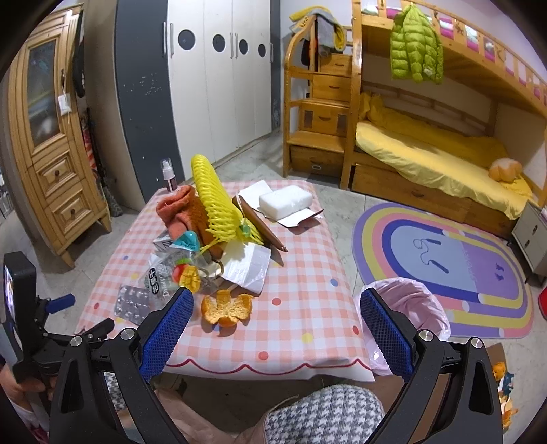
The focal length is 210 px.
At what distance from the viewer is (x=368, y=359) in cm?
23.0

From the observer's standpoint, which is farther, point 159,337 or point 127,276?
point 127,276

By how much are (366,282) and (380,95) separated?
7.523 feet

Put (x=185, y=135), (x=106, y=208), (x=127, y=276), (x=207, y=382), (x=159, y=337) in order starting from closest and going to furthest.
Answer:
(x=159, y=337) → (x=127, y=276) → (x=207, y=382) → (x=106, y=208) → (x=185, y=135)

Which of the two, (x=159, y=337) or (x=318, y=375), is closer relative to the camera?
(x=159, y=337)

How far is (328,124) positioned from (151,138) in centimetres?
128.3

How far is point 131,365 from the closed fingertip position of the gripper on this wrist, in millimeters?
96

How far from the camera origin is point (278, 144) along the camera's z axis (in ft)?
7.23

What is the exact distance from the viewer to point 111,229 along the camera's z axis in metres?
1.09

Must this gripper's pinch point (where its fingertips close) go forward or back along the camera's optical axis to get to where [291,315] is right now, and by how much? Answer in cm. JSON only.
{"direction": "forward", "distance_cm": 13.8}

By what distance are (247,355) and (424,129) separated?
2.45 meters

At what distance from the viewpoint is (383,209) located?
1210 millimetres

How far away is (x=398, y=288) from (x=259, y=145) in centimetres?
211.9

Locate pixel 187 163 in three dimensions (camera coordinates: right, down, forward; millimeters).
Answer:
(-646, -499, 1382)

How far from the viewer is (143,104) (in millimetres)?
852

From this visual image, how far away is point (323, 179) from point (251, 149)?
98.6 cm

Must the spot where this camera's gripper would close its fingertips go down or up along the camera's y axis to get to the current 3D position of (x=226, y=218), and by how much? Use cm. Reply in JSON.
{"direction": "up", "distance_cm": 5.4}

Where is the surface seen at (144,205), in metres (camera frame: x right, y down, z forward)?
(-0.835, -0.172, 1.142)

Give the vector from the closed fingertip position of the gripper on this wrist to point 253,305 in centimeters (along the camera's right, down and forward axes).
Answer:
(-3.3, 6.5, 15.1)

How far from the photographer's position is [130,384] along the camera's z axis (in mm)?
41

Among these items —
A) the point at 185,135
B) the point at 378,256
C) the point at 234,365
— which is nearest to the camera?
the point at 234,365

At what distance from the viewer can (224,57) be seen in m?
1.25

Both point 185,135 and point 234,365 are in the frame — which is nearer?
point 234,365

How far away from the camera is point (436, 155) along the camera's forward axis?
1.17 metres

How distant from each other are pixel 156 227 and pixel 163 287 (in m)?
0.22

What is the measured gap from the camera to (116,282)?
295 mm

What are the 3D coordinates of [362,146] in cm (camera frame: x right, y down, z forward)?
(53.4, -53.5, 115.3)
